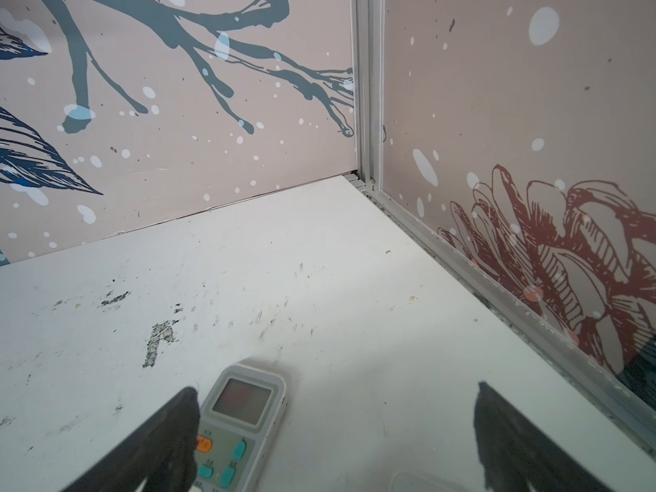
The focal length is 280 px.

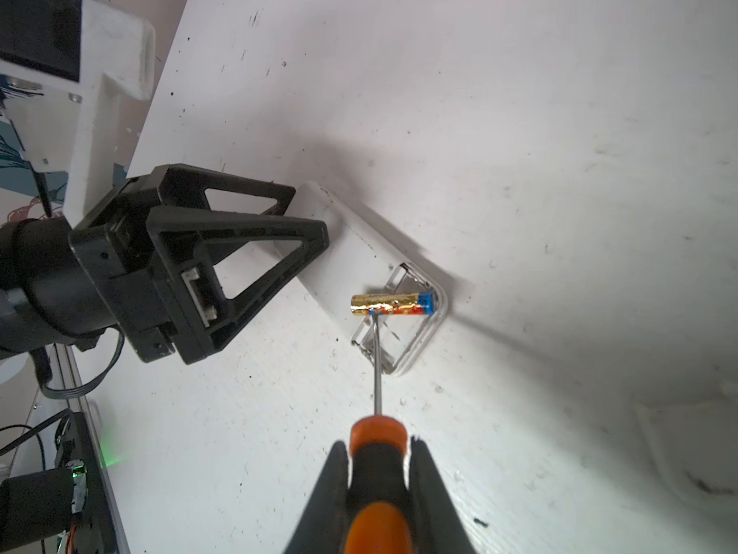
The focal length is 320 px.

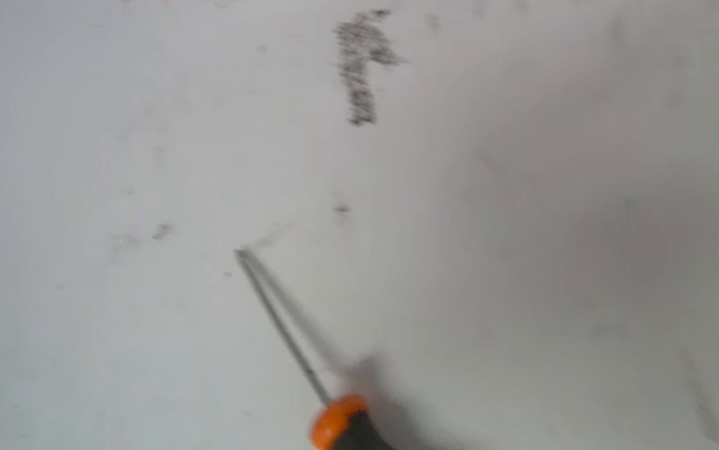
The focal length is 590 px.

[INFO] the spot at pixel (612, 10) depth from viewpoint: 185 millimeters.
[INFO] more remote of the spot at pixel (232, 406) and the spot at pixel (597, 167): The spot at pixel (232, 406).
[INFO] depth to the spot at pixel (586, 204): 176 millimeters.
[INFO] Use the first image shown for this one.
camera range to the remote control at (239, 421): 186 millimeters.
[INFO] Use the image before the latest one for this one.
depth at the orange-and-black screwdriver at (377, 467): 80 millimeters.
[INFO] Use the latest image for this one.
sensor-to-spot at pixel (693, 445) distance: 149 millimeters.
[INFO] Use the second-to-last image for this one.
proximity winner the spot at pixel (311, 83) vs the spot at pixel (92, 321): The spot at pixel (92, 321).
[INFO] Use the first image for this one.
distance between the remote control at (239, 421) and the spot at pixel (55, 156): 423 millimeters.
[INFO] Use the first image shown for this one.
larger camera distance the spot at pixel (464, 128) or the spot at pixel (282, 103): The spot at pixel (282, 103).
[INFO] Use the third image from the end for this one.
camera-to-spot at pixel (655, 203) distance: 175 millimeters.
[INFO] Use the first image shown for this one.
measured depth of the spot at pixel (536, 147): 236 millimeters.
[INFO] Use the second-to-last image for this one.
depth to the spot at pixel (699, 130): 111 millimeters.
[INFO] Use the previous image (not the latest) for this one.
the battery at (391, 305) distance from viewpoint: 156 millimeters.
